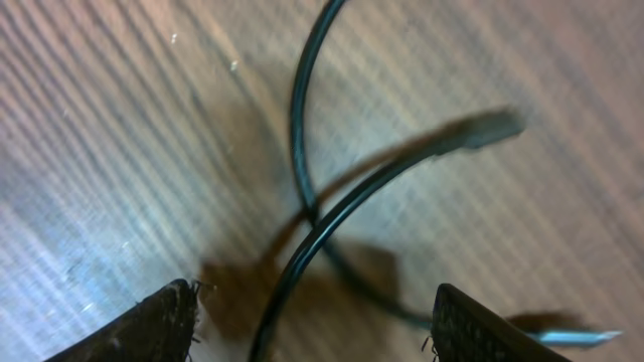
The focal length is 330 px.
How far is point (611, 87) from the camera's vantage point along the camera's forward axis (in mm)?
124

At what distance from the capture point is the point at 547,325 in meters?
0.125

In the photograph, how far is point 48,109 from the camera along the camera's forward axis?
9.6cm

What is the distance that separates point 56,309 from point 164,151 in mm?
58

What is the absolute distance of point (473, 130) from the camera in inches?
4.57

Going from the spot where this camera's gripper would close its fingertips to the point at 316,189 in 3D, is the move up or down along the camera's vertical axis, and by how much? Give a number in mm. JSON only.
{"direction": "up", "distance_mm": 31}

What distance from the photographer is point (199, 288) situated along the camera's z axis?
10.5 centimetres

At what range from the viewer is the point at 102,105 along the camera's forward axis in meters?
0.098

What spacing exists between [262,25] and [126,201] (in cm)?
7.0

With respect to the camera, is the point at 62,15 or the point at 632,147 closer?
the point at 62,15

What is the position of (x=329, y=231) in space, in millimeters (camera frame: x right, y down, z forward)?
(3, 18, 109)

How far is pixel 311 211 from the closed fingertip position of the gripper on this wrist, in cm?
2.8

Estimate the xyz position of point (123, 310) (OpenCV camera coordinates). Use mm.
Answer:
(-62, 41, 102)

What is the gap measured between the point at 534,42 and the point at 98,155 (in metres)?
0.153

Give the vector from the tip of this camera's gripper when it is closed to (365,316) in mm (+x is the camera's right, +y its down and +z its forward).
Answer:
(17, 13, 19)

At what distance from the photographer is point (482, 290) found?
12.0cm

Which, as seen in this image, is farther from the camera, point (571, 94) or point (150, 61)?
point (571, 94)

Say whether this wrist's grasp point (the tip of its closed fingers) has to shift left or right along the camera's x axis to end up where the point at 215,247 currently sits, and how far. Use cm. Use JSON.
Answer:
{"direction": "left", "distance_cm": 3.3}

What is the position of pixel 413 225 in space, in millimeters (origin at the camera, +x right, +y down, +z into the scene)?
(33, 16, 115)

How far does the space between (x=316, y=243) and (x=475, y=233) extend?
59mm

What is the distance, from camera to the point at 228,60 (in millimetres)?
103

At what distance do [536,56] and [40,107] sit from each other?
165 millimetres

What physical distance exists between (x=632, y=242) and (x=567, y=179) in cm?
4.0

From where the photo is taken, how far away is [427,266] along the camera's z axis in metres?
0.116

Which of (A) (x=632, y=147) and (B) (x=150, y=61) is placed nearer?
(B) (x=150, y=61)
